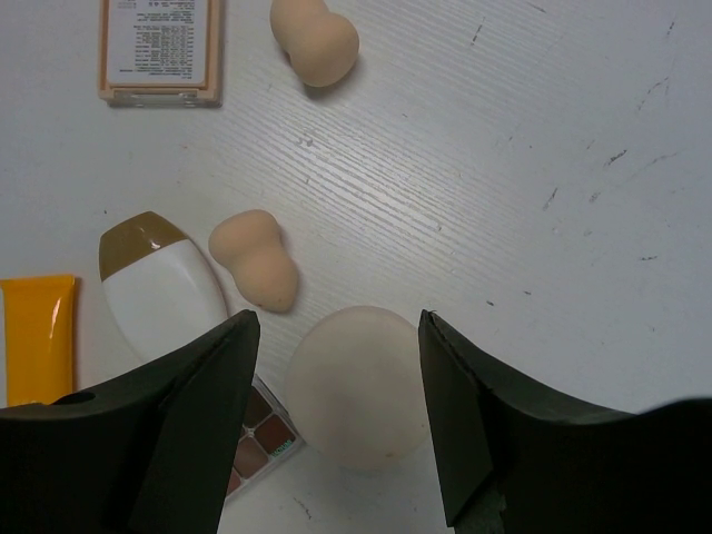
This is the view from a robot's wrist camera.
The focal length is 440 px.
Input: gripper goes 100 millimetres forward, fingertips past the orange tube seen at [38, 303]? (yes/no)
Output: yes
Input: Toward which side of the frame must the orange tube seen at [38, 303] be moved to get to the square compact seen at [270, 438]? Say left or right.
Output: right
Input: Assuming the orange tube seen at [38, 303] stays put, should the square compact seen at [270, 438] be carried down or up in the picture to reach it?
Output: up
